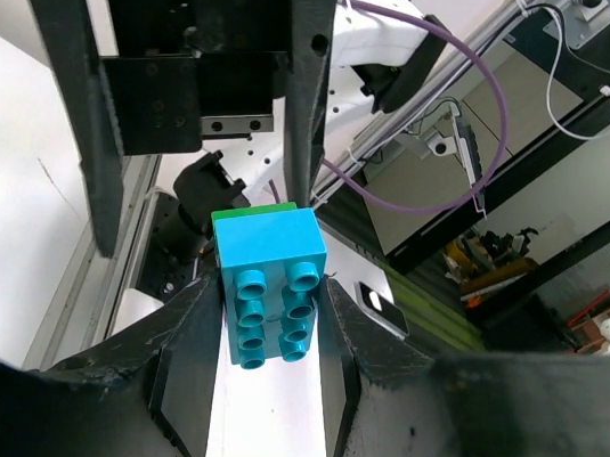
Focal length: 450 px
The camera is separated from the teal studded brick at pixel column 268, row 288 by 0.140 m.
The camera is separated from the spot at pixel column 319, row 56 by 0.182 m.
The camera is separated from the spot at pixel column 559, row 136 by 3.184 m.
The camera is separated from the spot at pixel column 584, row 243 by 3.887 m.
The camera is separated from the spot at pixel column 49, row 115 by 0.609 m.
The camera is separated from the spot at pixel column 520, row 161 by 3.297 m.
